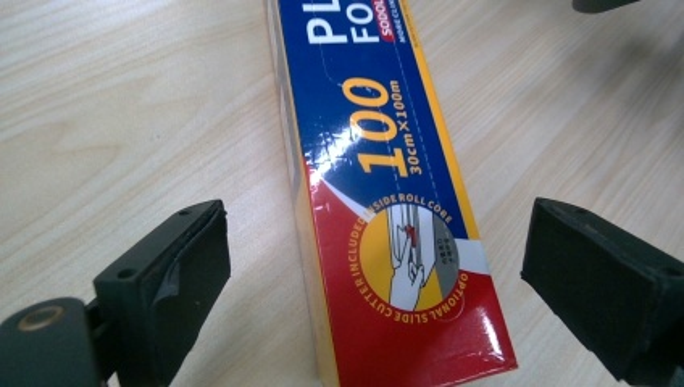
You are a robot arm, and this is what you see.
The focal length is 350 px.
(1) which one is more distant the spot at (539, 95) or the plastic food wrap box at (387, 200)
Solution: the spot at (539, 95)
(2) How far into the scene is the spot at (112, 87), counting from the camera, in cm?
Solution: 15.5 centimetres
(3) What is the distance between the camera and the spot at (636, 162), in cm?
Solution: 21.6 centimetres
